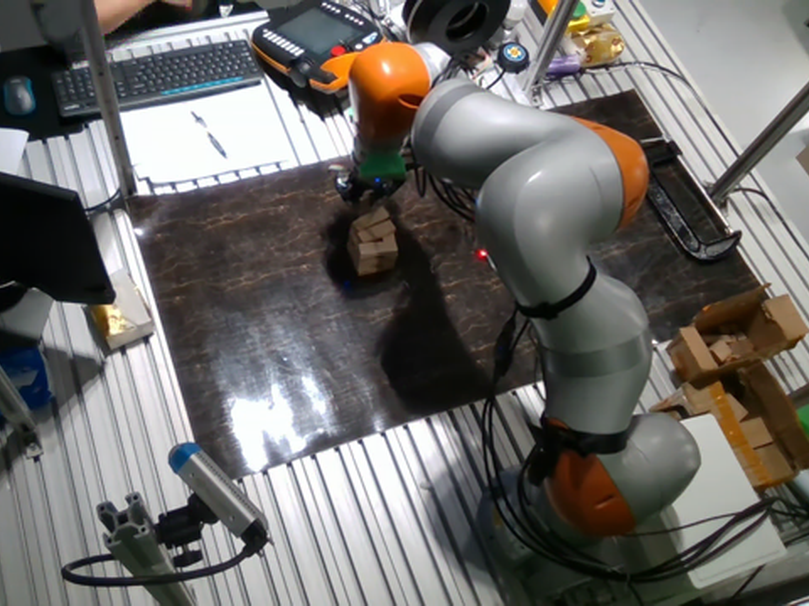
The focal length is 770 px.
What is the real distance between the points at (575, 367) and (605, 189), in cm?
21.9
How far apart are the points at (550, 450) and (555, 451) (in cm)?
0.9
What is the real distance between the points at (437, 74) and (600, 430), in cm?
58.8
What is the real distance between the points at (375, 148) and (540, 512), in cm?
63.4
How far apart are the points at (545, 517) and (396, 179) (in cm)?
71.3
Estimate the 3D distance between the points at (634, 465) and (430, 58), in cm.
66.3
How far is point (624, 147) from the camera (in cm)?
89.4
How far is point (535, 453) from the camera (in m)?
1.01
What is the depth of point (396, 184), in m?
1.47
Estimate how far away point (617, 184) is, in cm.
86.9
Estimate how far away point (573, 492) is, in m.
0.95
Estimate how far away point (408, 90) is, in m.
1.14
